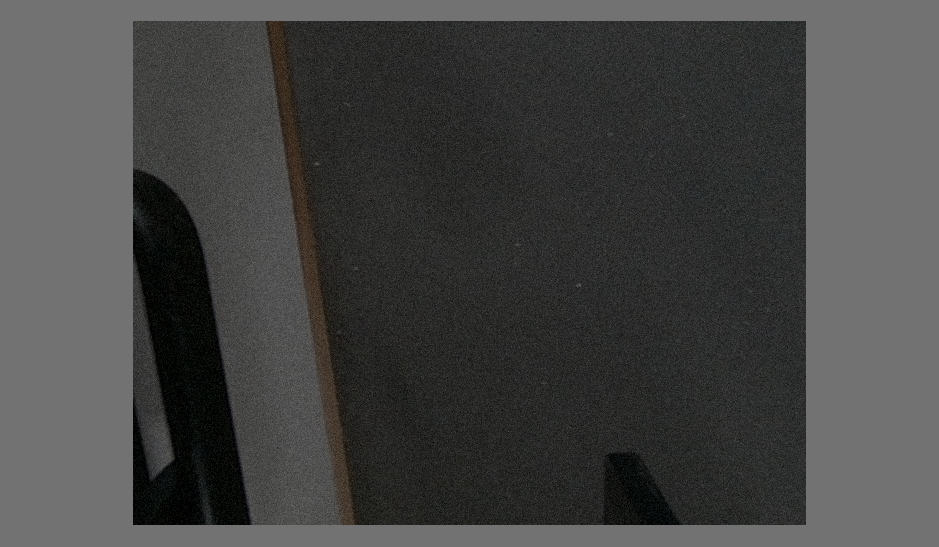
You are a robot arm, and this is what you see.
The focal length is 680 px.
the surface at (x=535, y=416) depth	29 cm
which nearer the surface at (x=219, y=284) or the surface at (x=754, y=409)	the surface at (x=219, y=284)
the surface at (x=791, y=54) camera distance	24 cm
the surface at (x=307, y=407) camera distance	29 cm
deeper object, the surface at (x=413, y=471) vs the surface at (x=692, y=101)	the surface at (x=413, y=471)
